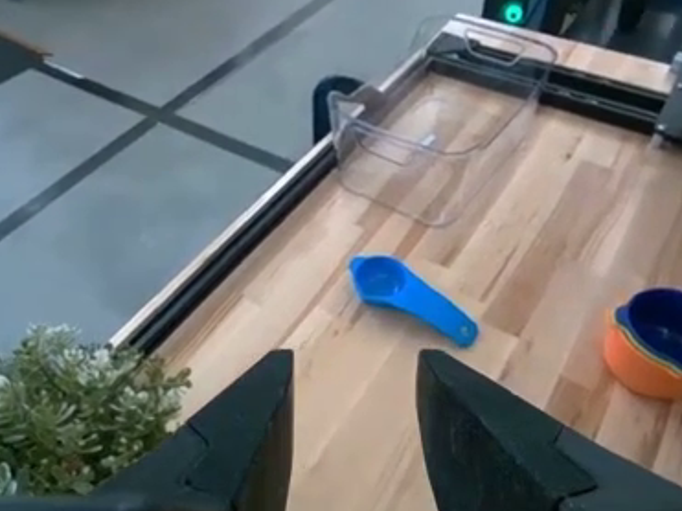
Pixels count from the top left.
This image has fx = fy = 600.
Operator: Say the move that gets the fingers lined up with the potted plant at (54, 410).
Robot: You'd go 12.0 cm to the left and 8.6 cm down.
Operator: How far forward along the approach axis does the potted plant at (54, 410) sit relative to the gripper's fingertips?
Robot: About 12.2 cm.
